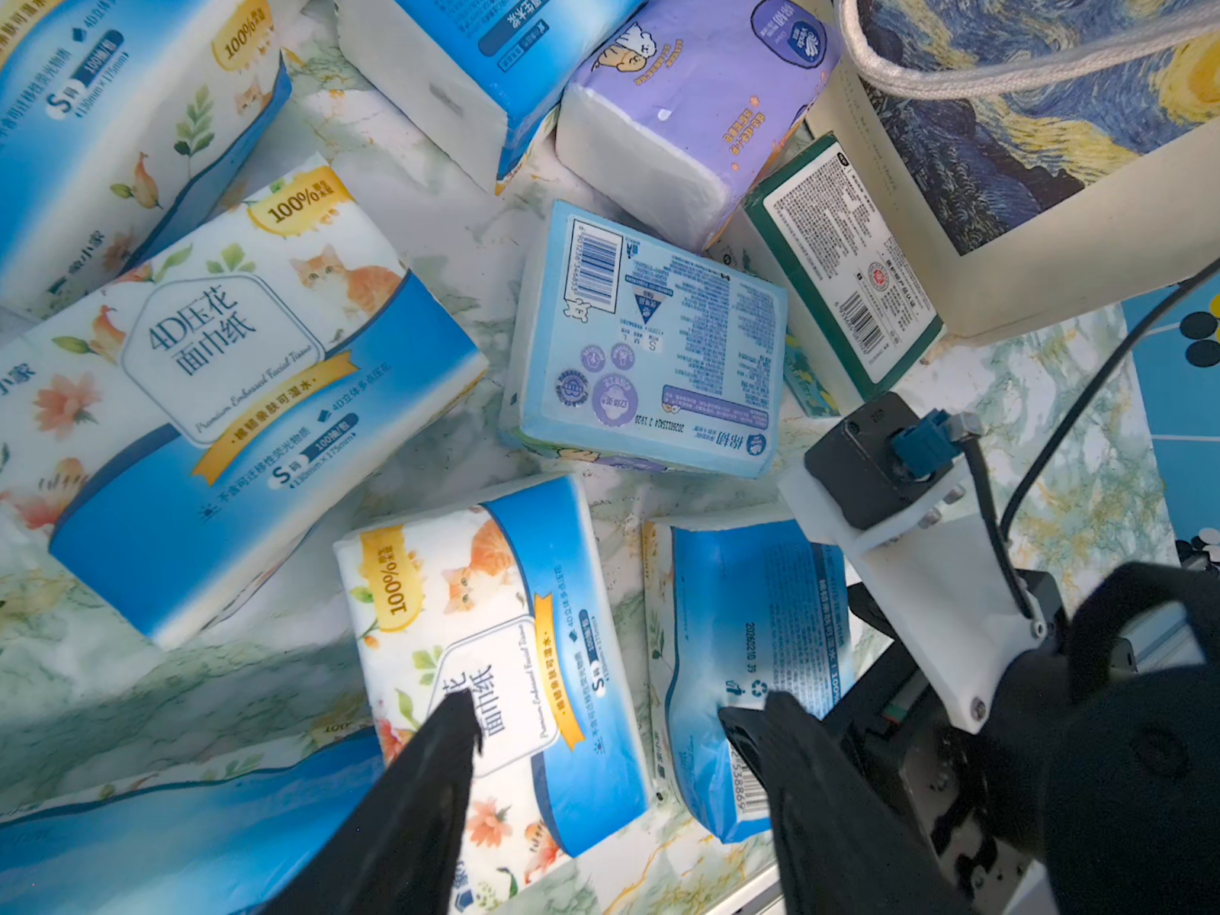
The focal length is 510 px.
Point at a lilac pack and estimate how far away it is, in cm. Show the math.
Position in the image: (688, 100)
Endpoints: (616, 35), (776, 153)
Apparent size = √((776 - 616)² + (153 - 35)²) = 199 px
True size ≈ 9.6 cm
Depth = focal length × true size / apparent size = 510 × 9.6 / 199 = 24.6 cm
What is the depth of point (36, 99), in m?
0.146
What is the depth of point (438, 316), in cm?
19.0
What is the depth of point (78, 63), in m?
0.151
